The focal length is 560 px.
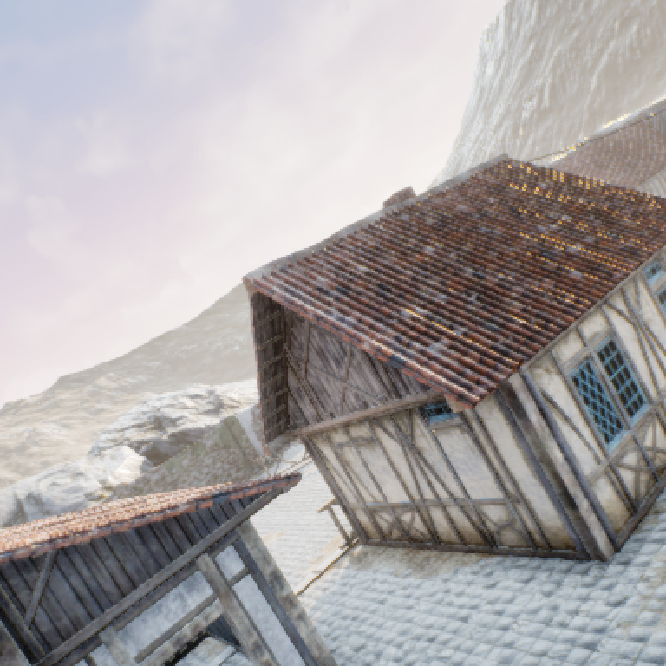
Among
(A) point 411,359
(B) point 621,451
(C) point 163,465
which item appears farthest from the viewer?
(C) point 163,465

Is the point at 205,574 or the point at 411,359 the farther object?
the point at 411,359

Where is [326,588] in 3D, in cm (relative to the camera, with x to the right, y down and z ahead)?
(-14, 534, 1097)

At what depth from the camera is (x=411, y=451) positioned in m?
9.51

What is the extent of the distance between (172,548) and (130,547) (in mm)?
516

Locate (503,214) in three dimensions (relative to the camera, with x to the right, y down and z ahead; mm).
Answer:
(3252, -2209, 11329)

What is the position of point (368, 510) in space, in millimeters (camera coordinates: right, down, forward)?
(720, 3766, 11335)

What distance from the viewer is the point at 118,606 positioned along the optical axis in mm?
5997

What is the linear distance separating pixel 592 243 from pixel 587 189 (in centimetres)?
250

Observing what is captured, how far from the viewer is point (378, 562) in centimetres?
1093

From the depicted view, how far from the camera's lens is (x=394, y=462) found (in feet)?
32.9

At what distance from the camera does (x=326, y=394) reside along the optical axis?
10.2m

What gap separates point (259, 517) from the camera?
19082 mm

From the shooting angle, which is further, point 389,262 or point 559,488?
point 389,262

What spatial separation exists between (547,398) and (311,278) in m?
4.04

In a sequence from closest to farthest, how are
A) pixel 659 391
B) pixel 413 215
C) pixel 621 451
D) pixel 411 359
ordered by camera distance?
1. pixel 411 359
2. pixel 621 451
3. pixel 659 391
4. pixel 413 215

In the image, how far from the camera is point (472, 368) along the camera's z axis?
24.2 ft

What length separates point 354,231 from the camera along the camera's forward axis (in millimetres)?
10614

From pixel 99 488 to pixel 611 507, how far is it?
23439mm

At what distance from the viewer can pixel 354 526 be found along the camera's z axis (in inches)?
475

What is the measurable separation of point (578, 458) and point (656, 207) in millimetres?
6191

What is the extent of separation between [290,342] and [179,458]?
18112mm

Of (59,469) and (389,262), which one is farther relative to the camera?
(59,469)
